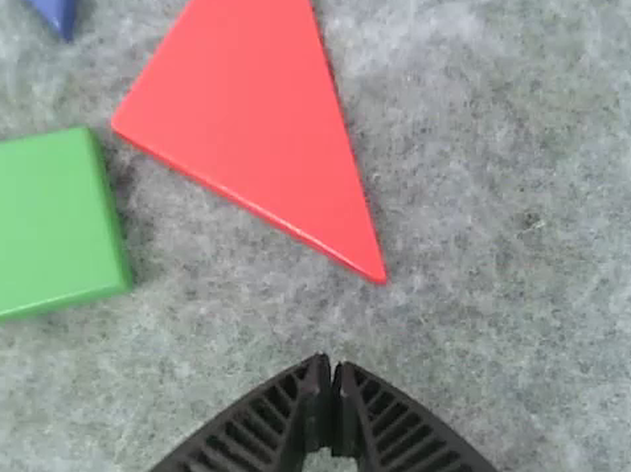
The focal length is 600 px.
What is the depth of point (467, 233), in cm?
14.0
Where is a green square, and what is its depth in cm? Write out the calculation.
Location: (25, 222)
Edge pixels: (6, 142), (39, 311)
Apparent size = sqrt((39 - 6)^2 + (311 - 142)^2) = 172 px
Physical size ≈ 3.5 cm
Depth = focal length * physical size / apparent size = 600 * 3.5 / 172 = 12.2 cm
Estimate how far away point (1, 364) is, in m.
0.13
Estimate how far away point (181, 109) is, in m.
0.13
